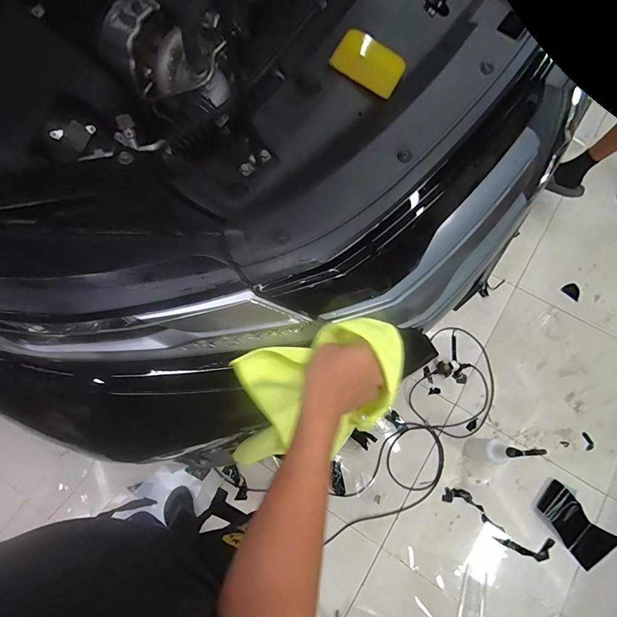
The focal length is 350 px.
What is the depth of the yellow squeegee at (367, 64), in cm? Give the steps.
Edge pixels: (338, 43), (398, 82)
Actual size ~ 10.5 cm
Size in the image = sqrt((398 - 338)**2 + (82 - 43)**2) = 72 px
Distance from the camera = focal length * actual size / size in the image = 350 * 10.5 / 72 = 51.0 cm
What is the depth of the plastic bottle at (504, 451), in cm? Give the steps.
Edge pixels: (463, 449), (547, 453)
Actual size ~ 28.8 cm
Size in the image = sqrt((547 - 463)**2 + (453 - 449)**2) = 84 px
Distance from the camera = focal length * actual size / size in the image = 350 * 28.8 / 84 = 120.0 cm
